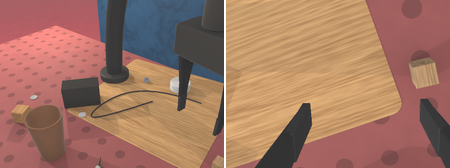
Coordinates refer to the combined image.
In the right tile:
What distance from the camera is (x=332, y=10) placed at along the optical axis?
8.46 inches

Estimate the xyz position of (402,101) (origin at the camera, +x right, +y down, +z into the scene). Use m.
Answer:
(0.074, 0.020, 0.240)

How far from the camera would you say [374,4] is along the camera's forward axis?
8.16 inches

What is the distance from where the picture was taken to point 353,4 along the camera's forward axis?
0.210 m

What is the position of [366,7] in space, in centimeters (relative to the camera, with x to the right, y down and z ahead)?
(2.9, -7.7, 20.9)

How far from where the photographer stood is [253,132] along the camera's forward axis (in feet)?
0.905

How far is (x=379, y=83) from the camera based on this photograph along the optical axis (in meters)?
0.235

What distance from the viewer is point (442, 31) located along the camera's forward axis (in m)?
0.207

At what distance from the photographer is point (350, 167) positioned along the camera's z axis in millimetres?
277

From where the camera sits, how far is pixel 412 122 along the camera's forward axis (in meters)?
0.247

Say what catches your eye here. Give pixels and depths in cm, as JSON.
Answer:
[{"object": "cube", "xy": [423, 73], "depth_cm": 20.3}]
